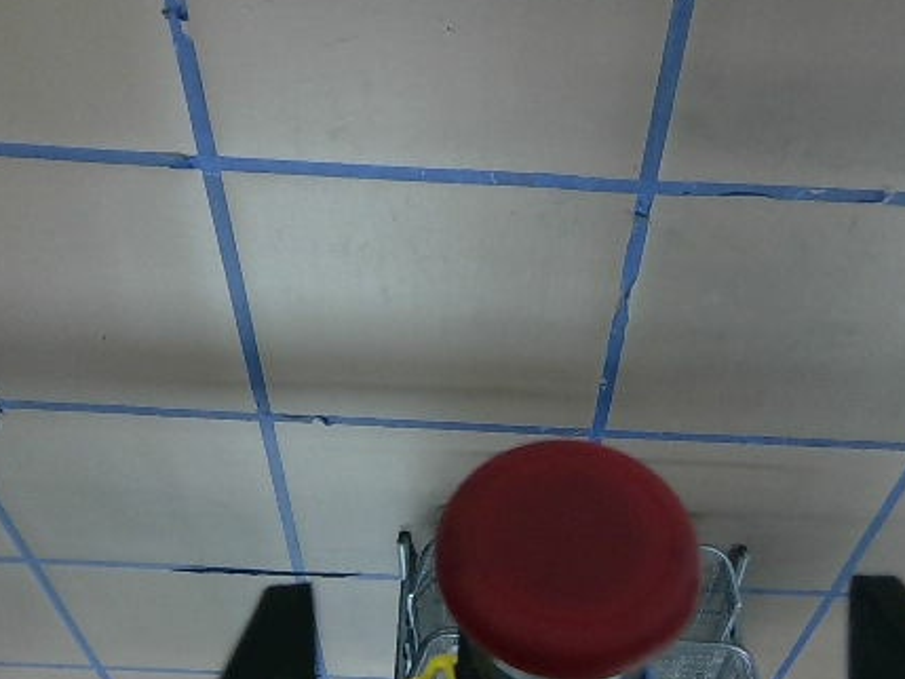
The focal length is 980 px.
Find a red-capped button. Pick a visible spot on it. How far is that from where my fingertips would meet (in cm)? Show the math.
Where the fingertips would meet: pixel (575, 609), depth ≈ 16.0 cm
Red-capped button: pixel (566, 540), depth ≈ 14.8 cm
Ahead = object depth − fingertip depth = 14.8 − 16.0 = -1.2 cm
Right of the fingertips ≈ -0.2 cm
Down from the fingertips ≈ -1.5 cm
Distance = √(ahead² + right² + down²) = √((-1.2)² + (-0.2)² + (-1.5)²) = 1.9 cm
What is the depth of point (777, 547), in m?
0.820
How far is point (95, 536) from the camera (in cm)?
83.8
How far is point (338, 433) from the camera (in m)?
0.716
